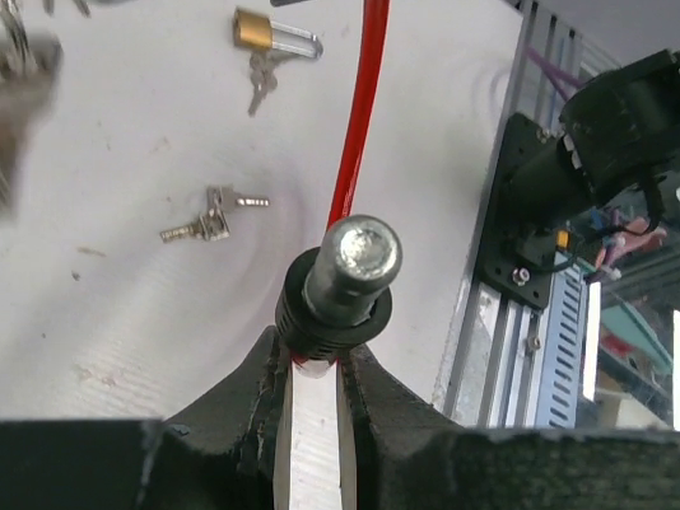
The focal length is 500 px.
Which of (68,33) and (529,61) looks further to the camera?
(529,61)

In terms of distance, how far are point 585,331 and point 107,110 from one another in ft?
1.327

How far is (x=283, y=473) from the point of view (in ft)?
0.318

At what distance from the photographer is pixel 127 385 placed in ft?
0.832

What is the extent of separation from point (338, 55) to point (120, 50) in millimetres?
175

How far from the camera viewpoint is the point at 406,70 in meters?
0.457

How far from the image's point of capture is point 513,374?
376 mm

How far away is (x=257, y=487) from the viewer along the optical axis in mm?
61

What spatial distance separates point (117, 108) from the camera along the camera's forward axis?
31.3cm

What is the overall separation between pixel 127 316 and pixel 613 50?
2.144 feet

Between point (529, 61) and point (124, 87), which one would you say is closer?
point (124, 87)

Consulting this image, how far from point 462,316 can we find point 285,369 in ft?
0.950

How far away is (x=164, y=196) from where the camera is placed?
30.4cm

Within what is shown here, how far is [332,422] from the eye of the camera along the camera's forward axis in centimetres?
29.7

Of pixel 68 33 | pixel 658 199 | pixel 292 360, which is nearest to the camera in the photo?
pixel 292 360

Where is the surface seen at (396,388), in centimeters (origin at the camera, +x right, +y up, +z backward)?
(1.1, -2.5, -9.5)

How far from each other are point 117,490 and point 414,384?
0.317 meters

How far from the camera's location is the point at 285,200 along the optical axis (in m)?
0.344

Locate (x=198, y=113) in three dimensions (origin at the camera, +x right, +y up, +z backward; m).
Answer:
(-0.097, 0.096, -0.339)

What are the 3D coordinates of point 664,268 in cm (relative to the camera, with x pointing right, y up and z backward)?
(32.7, -1.5, -51.5)

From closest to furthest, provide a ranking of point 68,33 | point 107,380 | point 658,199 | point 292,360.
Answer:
1. point 292,360
2. point 107,380
3. point 68,33
4. point 658,199

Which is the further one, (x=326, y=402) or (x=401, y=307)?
(x=401, y=307)

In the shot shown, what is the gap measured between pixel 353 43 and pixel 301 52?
6.2 centimetres
